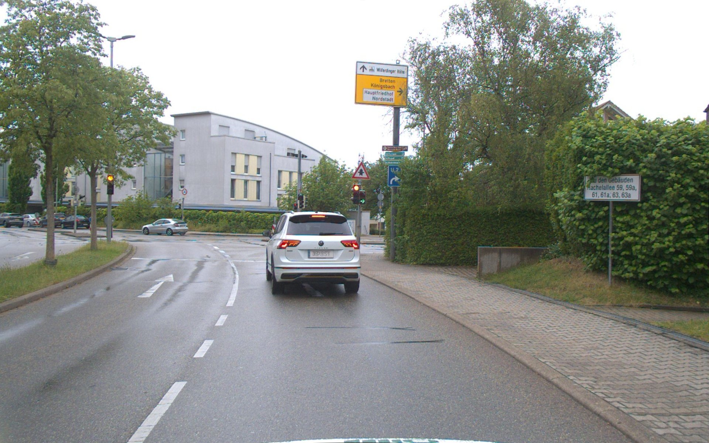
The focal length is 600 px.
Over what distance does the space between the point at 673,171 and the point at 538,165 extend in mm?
7634

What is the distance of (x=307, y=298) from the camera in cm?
1169

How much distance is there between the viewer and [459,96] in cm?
1828

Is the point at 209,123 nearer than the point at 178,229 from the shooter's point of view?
No

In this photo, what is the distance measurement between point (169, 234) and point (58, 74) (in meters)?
39.7

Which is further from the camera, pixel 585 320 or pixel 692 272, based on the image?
pixel 692 272

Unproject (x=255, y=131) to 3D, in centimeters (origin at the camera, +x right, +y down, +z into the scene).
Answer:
(-1278, -1006, 7274)

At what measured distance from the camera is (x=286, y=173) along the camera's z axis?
73929mm

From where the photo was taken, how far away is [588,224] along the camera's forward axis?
1070cm

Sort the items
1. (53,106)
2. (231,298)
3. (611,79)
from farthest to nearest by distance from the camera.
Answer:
(611,79), (53,106), (231,298)

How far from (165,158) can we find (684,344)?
76.0m

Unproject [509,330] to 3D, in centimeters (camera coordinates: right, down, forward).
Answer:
(208, 150, 830)

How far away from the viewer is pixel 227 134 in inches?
2726

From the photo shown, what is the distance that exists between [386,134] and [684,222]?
18782 millimetres

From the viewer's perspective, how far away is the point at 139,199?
74.7 meters

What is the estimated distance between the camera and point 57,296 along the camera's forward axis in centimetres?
1161

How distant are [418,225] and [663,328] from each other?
1246 cm

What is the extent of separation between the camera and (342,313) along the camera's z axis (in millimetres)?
9948

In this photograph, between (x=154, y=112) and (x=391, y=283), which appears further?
(x=154, y=112)

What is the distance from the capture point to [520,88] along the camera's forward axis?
18660mm

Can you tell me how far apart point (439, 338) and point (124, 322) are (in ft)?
15.2

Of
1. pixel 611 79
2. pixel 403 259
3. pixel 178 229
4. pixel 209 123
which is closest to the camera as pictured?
pixel 611 79

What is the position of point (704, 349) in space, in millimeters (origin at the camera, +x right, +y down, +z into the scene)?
(3841, 1401, 6665)
